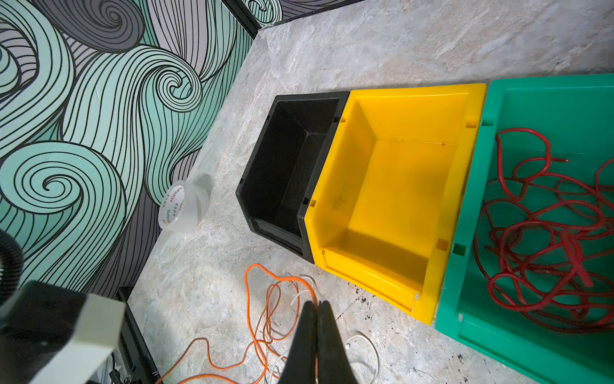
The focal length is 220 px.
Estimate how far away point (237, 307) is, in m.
0.321
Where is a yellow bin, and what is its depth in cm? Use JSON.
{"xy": [382, 215], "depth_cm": 25.0}
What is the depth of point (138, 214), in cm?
52.4
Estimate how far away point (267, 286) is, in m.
0.305
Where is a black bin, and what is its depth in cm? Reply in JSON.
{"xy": [284, 165], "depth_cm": 33.3}
